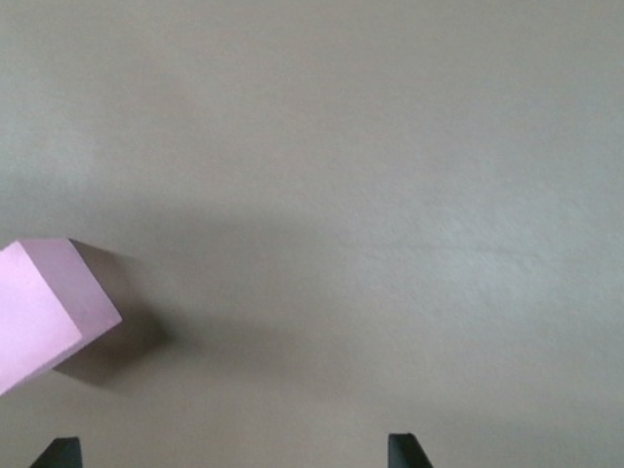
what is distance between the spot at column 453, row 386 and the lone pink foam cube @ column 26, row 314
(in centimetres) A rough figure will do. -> 25 centimetres
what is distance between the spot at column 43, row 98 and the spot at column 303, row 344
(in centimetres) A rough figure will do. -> 23 centimetres
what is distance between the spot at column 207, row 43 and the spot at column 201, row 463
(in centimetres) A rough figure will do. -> 26 centimetres
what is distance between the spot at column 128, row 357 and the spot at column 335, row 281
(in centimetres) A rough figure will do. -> 14 centimetres
